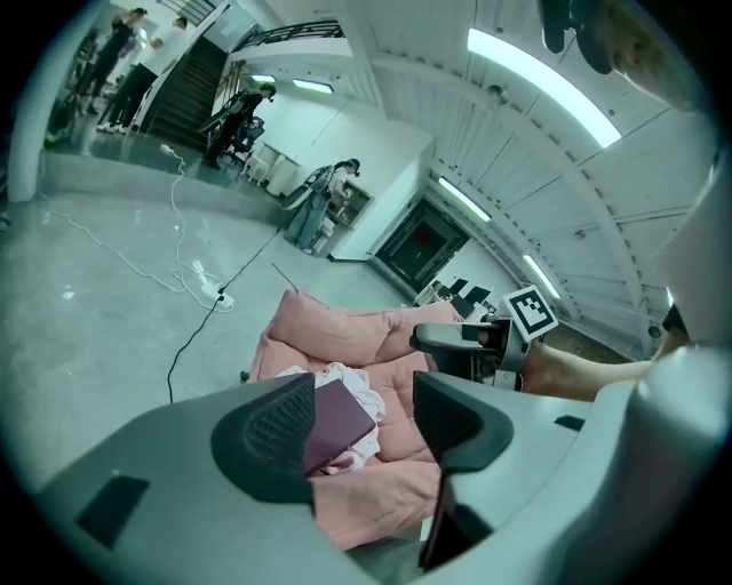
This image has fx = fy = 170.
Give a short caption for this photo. Gripper over a pink cushioned seat
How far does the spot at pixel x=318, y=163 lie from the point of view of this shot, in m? 3.08 m.
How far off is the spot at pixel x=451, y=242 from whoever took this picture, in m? 5.00 m.
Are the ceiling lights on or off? on
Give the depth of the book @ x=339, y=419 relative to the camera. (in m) 0.36 m.
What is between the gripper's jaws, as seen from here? a flat dark purple item, perhaps not yet gripped
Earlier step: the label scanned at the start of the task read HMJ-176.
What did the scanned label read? The scanned label read HMJ-176.
